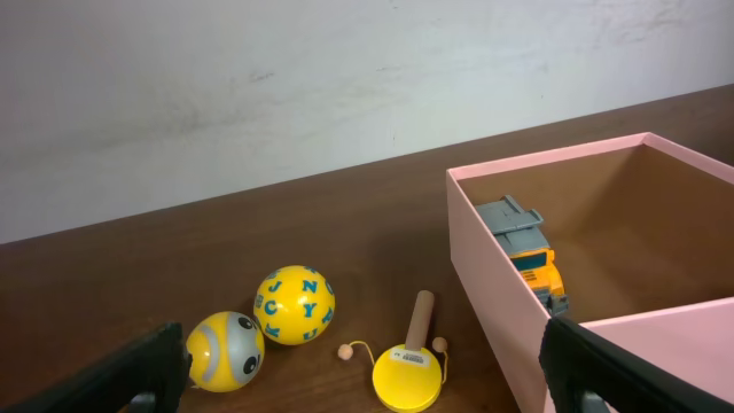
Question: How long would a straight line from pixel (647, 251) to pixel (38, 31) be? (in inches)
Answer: Roughly 28.8 inches

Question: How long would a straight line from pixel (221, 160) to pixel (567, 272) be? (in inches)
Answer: Roughly 19.4 inches

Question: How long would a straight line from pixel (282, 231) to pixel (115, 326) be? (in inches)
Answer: Roughly 8.0 inches

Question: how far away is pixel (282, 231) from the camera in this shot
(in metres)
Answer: Roughly 0.482 metres

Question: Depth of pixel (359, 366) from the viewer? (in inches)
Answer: Roughly 11.3 inches

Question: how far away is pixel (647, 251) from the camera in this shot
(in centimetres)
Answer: Roughly 34.2 centimetres

